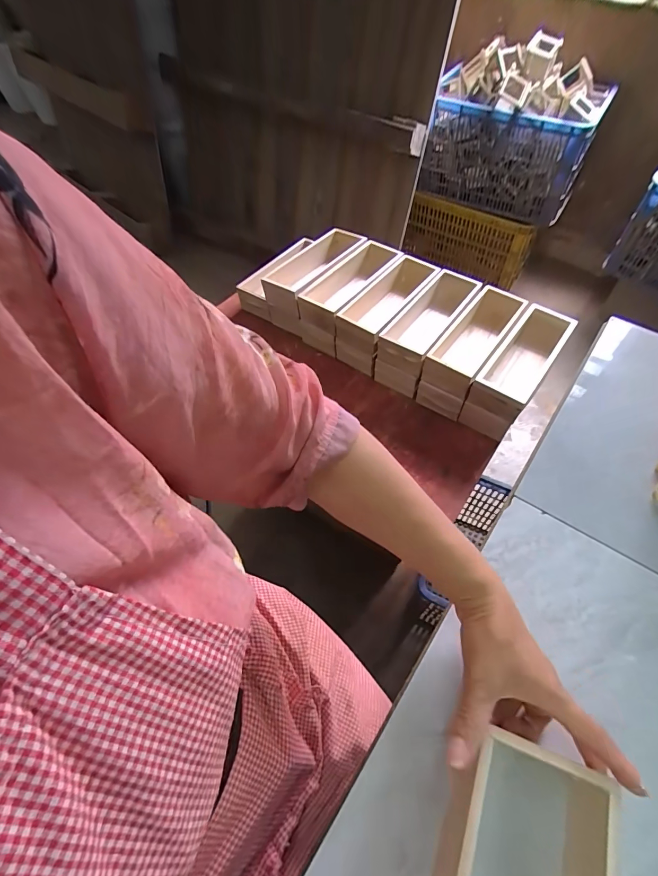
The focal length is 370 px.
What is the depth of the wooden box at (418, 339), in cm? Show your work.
Edges: (454, 272), (384, 386)
True span ≈ 30.8 cm
Span in pixels = √((454 - 384)² + (386 - 272)²) = 134 px
Distance from the camera = focal length · true span / span in pixels = 370 · 30.8 / 134 = 85.0 cm
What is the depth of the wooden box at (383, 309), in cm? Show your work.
Edges: (411, 256), (344, 362)
True span ≈ 29.9 cm
Span in pixels = √((411 - 344)² + (362 - 256)²) = 125 px
Distance from the camera = focal length · true span / span in pixels = 370 · 29.9 / 125 = 88.5 cm
